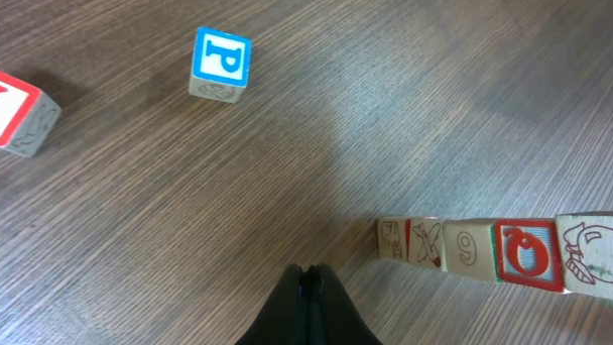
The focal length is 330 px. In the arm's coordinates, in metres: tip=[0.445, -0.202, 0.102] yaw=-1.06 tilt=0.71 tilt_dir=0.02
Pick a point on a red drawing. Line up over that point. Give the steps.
Red drawing: pixel (589, 240)
Spot straight below the gripper: (239, 246)
Gap right in the image: about 0.111 m
Gap up in the image: about 0.010 m
Image right, in the arm's axes = (cos(yaw), sin(yaw)) = (cos(-1.06), sin(-1.06)) = (0.489, -0.872)
Image up, in the arm's axes = (-sin(yaw), cos(yaw)) = (0.872, 0.489)
Move = gap right * image right + gap up * image up = 0.111 * (0.489, -0.872) + 0.010 * (0.872, 0.489) = (0.063, -0.092) m
Goal = tip + move = (0.445, -0.202) + (0.063, -0.092) = (0.508, -0.294) m
Length of the move = sqrt(0.063^2 + (-0.092)^2) = 0.112 m
Lined up before moving (within 0.02 m)? 0.112 >= 0.02, so no
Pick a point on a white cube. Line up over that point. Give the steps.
White cube: pixel (220, 73)
Spot straight below the gripper: (239, 246)
Gap right in the image: about -0.020 m
Gap up in the image: about 0.095 m
Image right, in the arm's axes = (cos(yaw), sin(yaw)) = (cos(-1.06), sin(-1.06)) = (0.489, -0.872)
Image up, in the arm's axes = (-sin(yaw), cos(yaw)) = (0.872, 0.489)
Move = gap right * image right + gap up * image up = -0.020 * (0.489, -0.872) + 0.095 * (0.872, 0.489) = (0.073, 0.064) m
Goal = tip + move = (0.445, -0.202) + (0.073, 0.064) = (0.518, -0.138) m
Length of the move = sqrt(0.073^2 + 0.064^2) = 0.097 m
Lined up before moving (within 0.02 m)? 0.097 >= 0.02, so no
